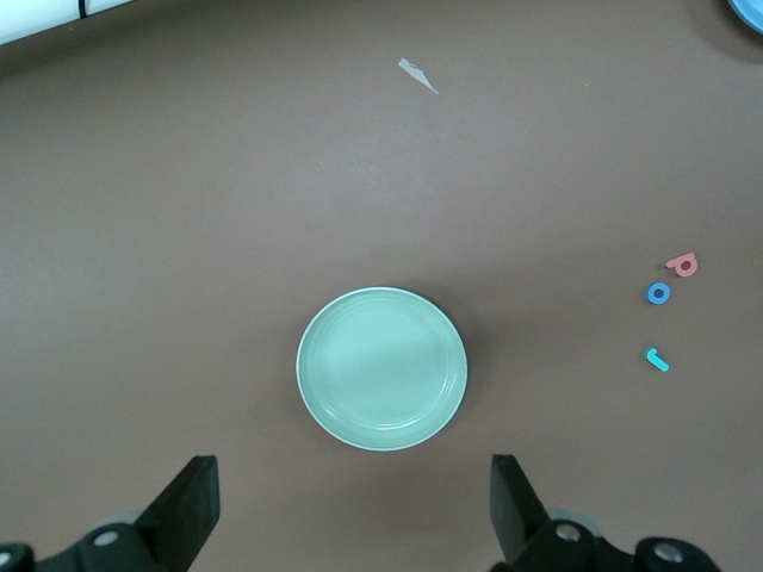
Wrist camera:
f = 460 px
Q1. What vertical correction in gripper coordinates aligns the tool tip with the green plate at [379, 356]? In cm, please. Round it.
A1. 5cm down

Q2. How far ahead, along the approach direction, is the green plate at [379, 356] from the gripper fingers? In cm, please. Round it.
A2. 39cm

